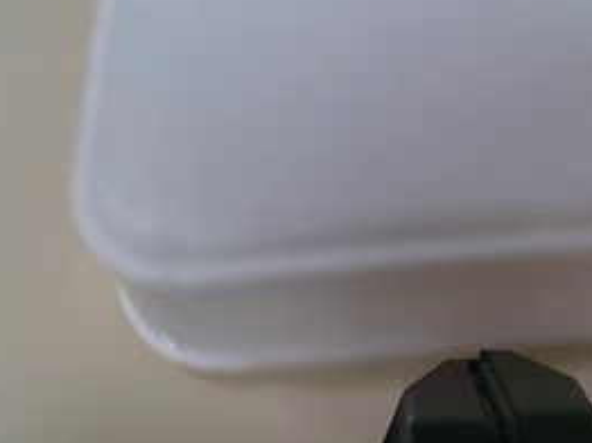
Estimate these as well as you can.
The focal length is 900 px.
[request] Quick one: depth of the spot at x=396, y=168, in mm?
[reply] The depth is 94 mm.
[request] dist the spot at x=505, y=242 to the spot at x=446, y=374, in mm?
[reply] Close to 18 mm.
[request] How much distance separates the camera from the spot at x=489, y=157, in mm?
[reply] It's about 94 mm away.
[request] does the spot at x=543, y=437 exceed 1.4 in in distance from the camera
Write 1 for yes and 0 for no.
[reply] 1
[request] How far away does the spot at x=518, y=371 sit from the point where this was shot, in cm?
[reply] Its depth is about 7.7 cm.
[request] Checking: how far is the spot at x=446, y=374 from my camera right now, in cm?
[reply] It's roughly 7.9 cm from the lens.
